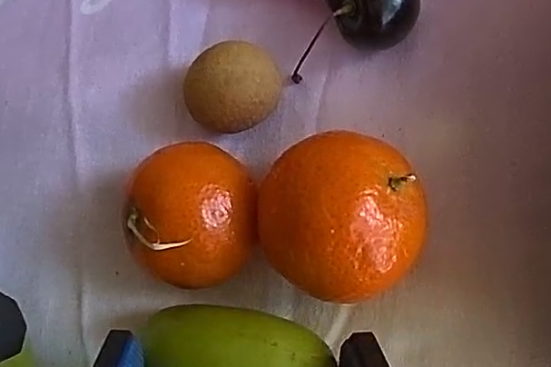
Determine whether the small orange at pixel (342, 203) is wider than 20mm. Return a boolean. true
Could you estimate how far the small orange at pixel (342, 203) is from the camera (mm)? Looks like 116mm.
